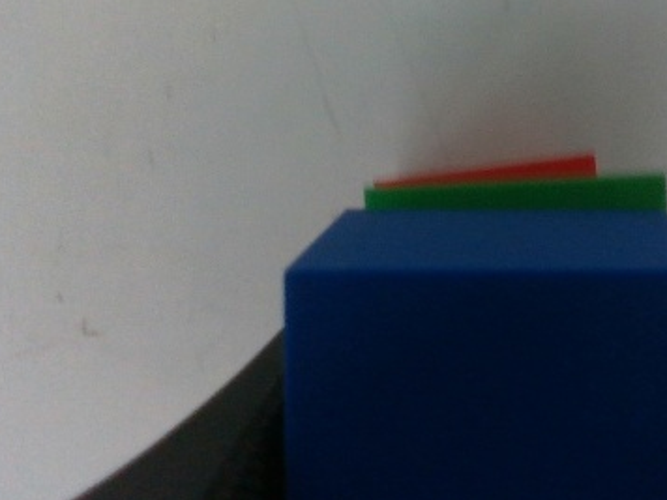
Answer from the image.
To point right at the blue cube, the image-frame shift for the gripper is up.
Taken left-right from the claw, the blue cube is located 0.3 centimeters to the right.
